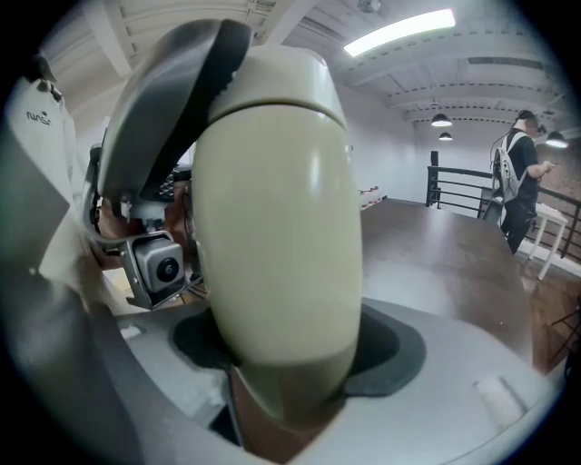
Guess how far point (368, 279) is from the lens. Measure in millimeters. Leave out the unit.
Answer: 309
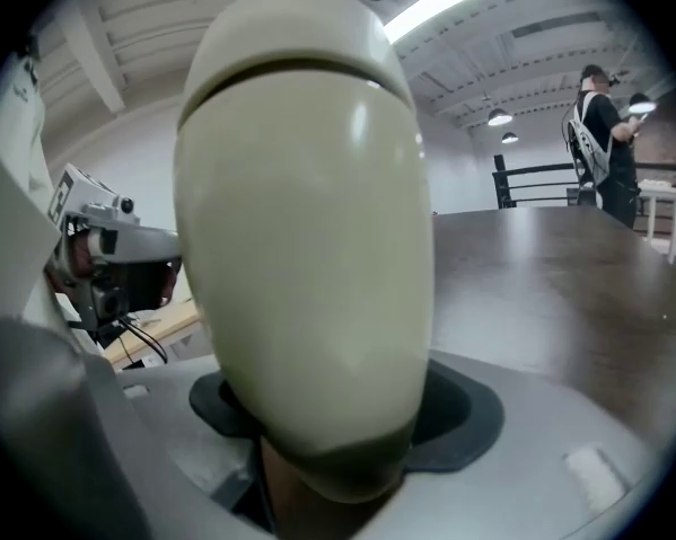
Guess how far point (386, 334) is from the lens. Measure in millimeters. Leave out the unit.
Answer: 44
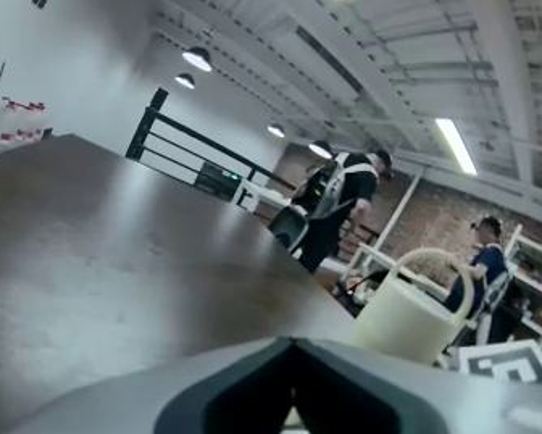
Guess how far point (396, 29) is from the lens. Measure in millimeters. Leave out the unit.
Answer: 1849
